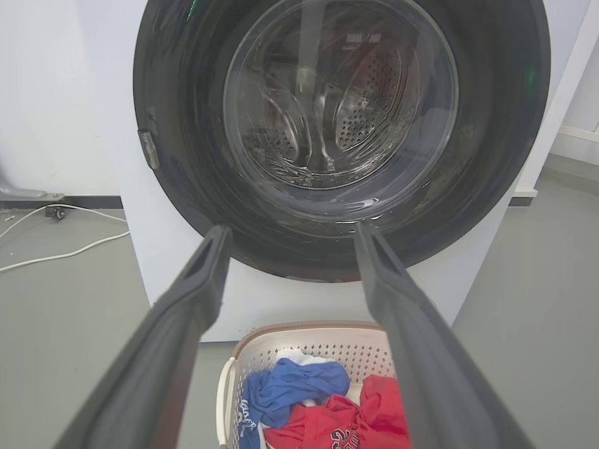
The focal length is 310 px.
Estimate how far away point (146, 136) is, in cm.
37.0
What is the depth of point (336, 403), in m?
0.487
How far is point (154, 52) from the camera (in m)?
0.326
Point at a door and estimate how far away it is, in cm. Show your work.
Location: (500, 118)
Edge pixels: (139, 137), (535, 137)
Size in the image = 535 - 139 = 396 px
True size ≈ 48.9 cm
Depth = focal length · true size / size in the image = 310 · 48.9 / 396 = 38.3 cm
